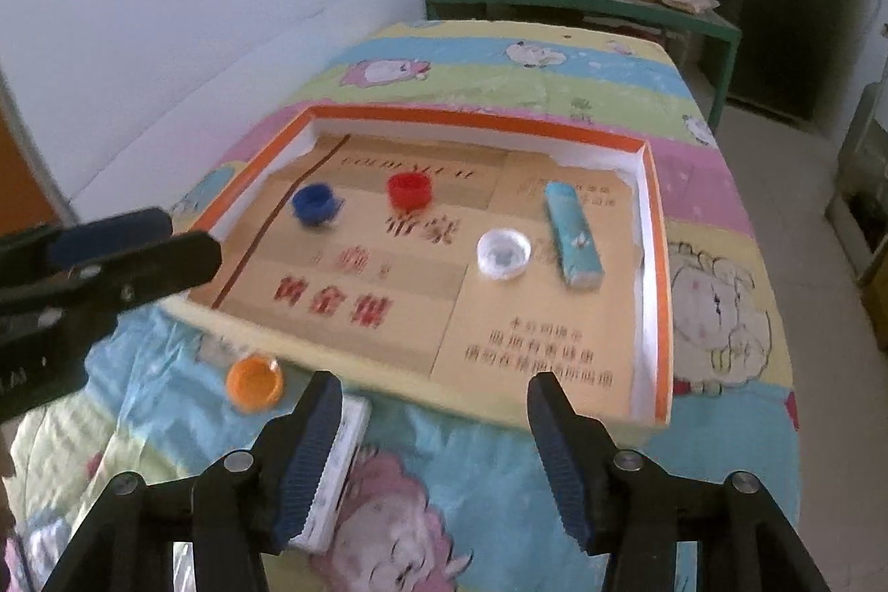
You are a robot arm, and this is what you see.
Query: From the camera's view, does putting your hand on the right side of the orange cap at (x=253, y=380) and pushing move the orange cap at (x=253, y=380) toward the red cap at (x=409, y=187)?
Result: No.
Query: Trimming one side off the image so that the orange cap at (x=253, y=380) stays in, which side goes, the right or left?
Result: Right.
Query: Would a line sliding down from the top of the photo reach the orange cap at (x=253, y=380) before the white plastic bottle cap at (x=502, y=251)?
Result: No.
